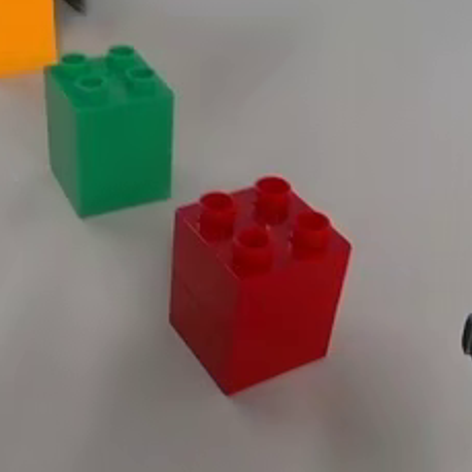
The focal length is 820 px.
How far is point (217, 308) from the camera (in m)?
0.194
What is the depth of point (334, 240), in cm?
19.1
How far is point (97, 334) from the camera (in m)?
0.218
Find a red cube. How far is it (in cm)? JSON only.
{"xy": [258, 281], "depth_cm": 18.1}
